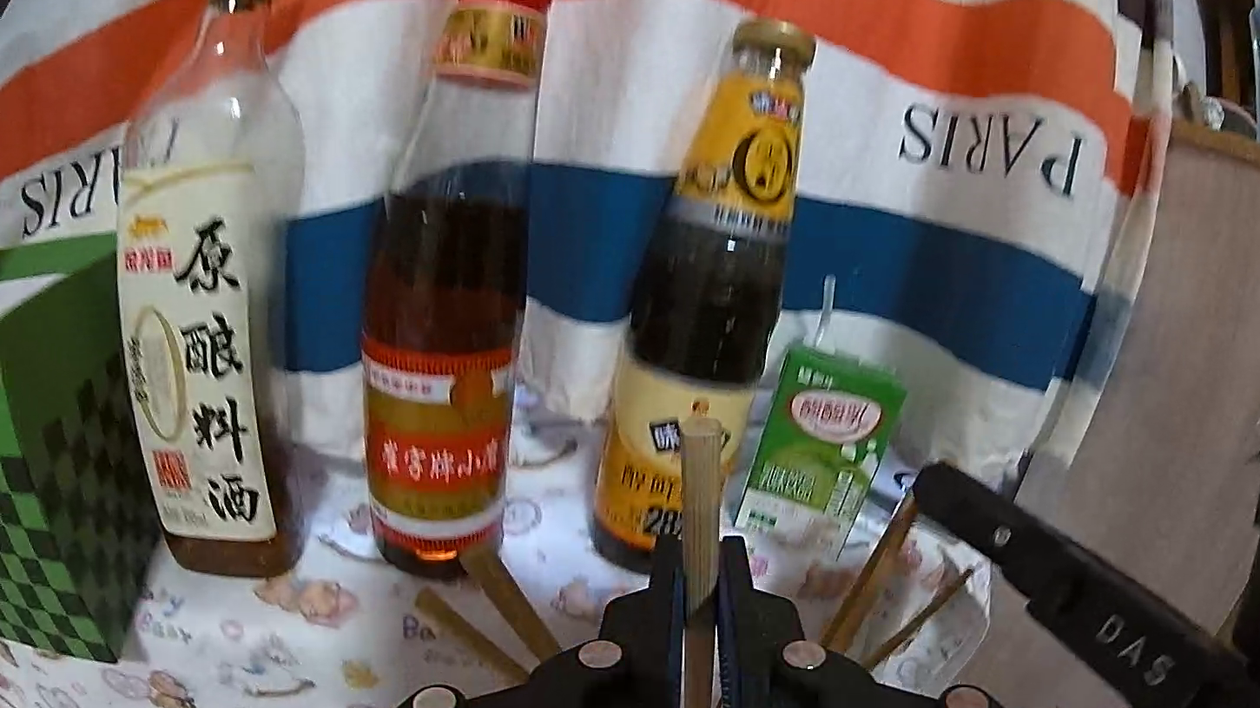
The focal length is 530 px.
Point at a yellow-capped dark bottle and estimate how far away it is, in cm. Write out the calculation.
Pixel: (706, 297)
Edge pixels: (638, 275), (778, 314)
Apparent size = √((778 − 638)² + (314 − 275)²) = 145 px
True size ≈ 5.7 cm
Depth = focal length × true size ÷ apparent size = 530 × 5.7 ÷ 145 = 20.8 cm
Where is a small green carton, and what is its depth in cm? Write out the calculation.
Pixel: (836, 407)
Edge pixels: (762, 433), (876, 468)
Apparent size = √((876 − 762)² + (468 − 433)²) = 119 px
True size ≈ 6.3 cm
Depth = focal length × true size ÷ apparent size = 530 × 6.3 ÷ 119 = 28.1 cm
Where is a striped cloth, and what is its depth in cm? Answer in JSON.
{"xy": [966, 195], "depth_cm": 23.4}
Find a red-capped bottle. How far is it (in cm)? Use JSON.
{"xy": [445, 281], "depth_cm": 15.8}
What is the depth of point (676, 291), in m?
0.194
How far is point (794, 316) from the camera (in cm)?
28.0
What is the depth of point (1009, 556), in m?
0.121
